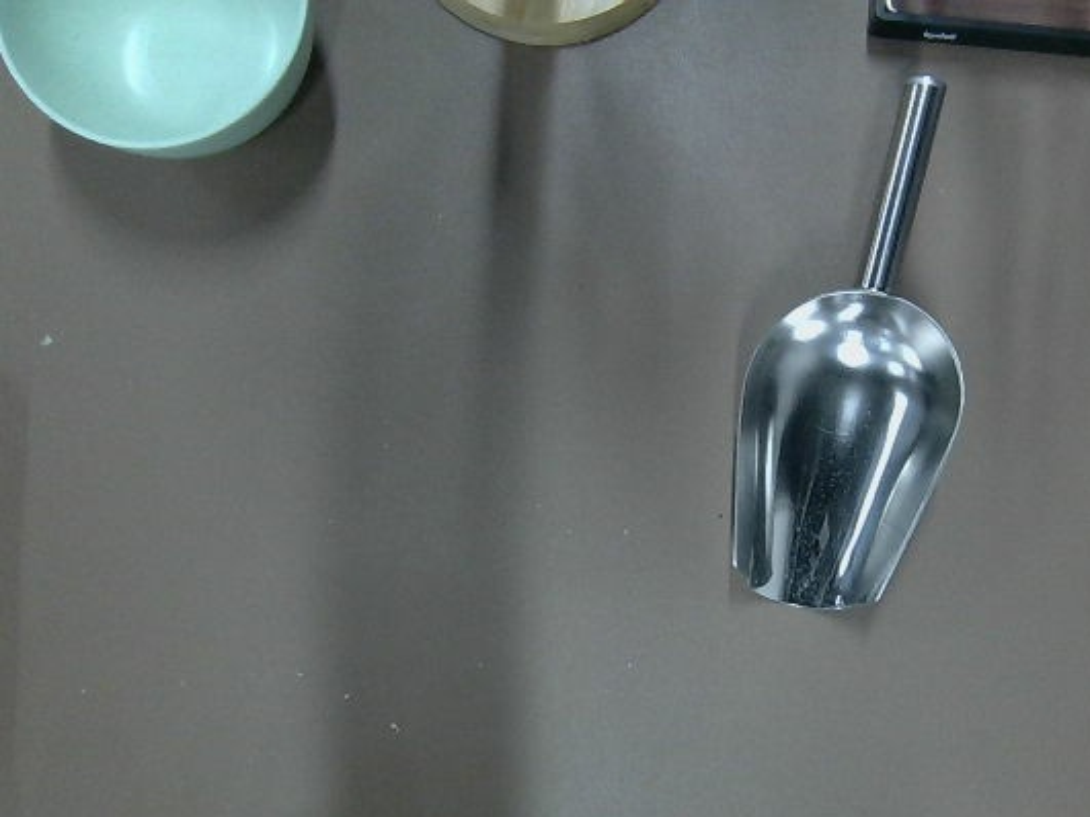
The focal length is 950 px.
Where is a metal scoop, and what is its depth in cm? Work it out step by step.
Position in the image: (850, 409)
Opposite edges: (790, 314), (962, 382)
Apparent size = sqrt((962 - 790)^2 + (382 - 314)^2) = 185 px
Actual size ≈ 8.2 cm
Depth = focal length * actual size / apparent size = 950 * 8.2 / 185 = 42.1 cm
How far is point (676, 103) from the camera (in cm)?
46.4
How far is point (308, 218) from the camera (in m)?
0.457
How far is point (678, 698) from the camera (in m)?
0.455
